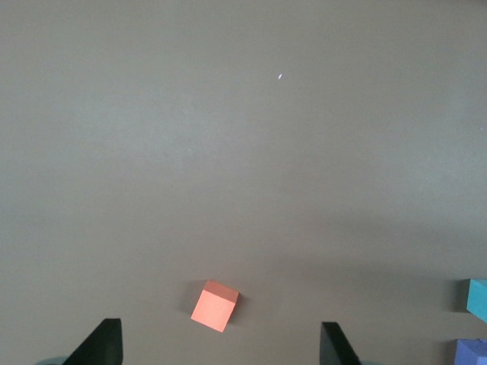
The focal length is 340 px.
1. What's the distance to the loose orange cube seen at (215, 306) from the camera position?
59 centimeters
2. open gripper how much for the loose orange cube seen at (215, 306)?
6 centimeters
